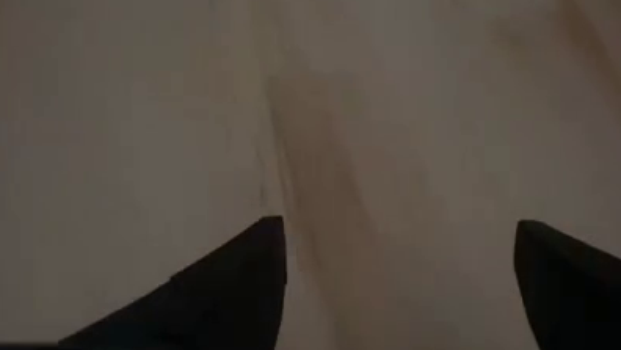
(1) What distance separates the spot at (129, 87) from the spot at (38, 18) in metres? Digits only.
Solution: 0.049
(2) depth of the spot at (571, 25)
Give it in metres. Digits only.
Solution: 0.203
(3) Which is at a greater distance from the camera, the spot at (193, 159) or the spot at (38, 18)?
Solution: spot at (38, 18)
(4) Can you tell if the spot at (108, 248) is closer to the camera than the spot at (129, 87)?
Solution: yep
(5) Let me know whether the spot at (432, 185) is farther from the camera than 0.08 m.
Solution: yep
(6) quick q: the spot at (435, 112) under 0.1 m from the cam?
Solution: nope
